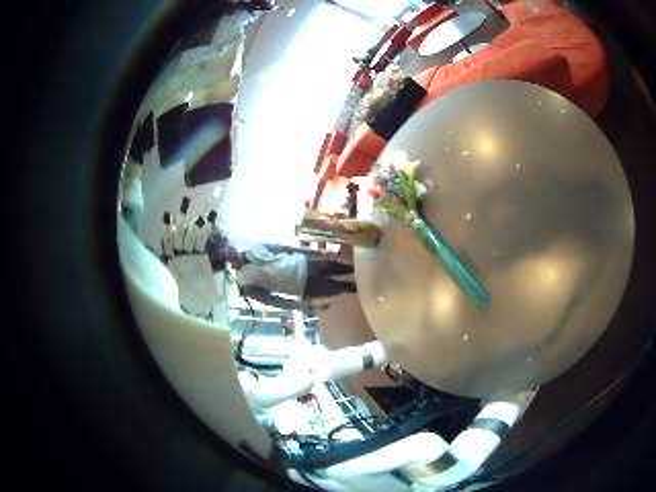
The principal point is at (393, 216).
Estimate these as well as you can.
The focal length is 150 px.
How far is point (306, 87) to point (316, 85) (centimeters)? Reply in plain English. distance from point (306, 87) to point (316, 85) is roughly 31 cm
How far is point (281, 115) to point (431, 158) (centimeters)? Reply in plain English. distance from point (281, 115) to point (431, 158) is roughly 516 cm
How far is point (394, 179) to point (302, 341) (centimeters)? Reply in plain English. distance from point (394, 179) to point (302, 341) is roughly 521 cm
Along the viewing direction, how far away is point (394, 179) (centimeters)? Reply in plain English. The camera sees point (394, 179) at a depth of 43 cm.
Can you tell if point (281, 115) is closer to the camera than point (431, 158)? Nope
